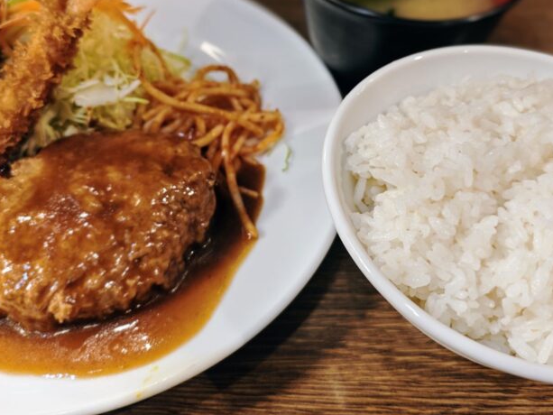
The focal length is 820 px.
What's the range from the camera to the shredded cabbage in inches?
The shredded cabbage sits about 15.5 inches away.

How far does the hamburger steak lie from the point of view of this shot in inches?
12.8 inches or so.

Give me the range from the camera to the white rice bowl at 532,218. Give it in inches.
Maybe 11.6 inches.

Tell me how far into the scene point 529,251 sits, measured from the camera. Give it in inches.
Close to 11.5 inches.

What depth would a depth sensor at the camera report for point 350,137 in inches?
12.7 inches, roughly.

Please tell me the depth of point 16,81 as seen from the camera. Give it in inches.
Depth: 14.3 inches.

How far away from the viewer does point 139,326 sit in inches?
Somewhere near 12.6 inches.

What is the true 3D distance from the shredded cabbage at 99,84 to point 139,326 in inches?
Straight line: 5.0 inches.

